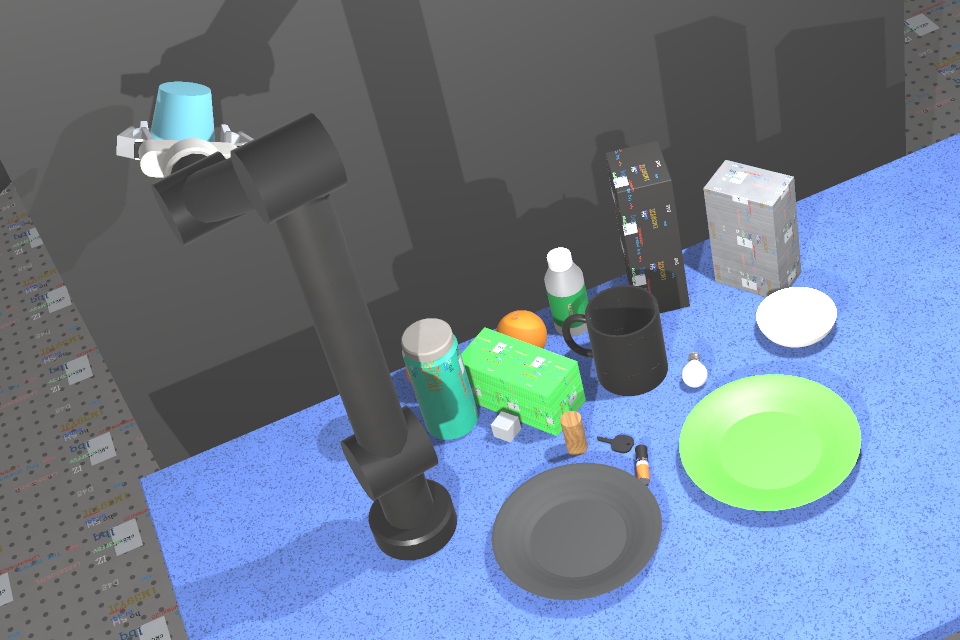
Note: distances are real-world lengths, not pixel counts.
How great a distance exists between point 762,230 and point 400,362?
77.1cm

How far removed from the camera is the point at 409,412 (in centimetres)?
173.8

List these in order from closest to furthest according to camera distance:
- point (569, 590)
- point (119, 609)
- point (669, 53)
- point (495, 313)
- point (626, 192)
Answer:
point (569, 590) → point (626, 192) → point (669, 53) → point (495, 313) → point (119, 609)

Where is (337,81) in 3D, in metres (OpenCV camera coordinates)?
(-0.192, -0.322, 2.151)

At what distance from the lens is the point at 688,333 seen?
6.493 ft

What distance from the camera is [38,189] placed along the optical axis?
208.4 cm

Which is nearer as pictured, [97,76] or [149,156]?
[149,156]

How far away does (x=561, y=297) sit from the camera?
1.968m

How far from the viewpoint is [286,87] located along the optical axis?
2.128m

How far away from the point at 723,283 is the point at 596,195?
46.2 cm

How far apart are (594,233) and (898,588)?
965 millimetres

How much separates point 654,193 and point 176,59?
0.644 metres

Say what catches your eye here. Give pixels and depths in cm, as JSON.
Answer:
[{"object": "cube", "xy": [506, 426], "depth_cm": 189.5}, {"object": "plate", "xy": [576, 531], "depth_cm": 178.8}]

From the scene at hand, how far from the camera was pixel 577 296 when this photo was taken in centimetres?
197.3

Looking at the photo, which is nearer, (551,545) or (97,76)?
(551,545)

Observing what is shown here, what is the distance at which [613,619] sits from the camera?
1.700 m

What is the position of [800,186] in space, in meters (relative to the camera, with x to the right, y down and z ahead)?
(0.521, -0.217, 2.594)

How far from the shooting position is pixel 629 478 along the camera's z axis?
180.9 centimetres
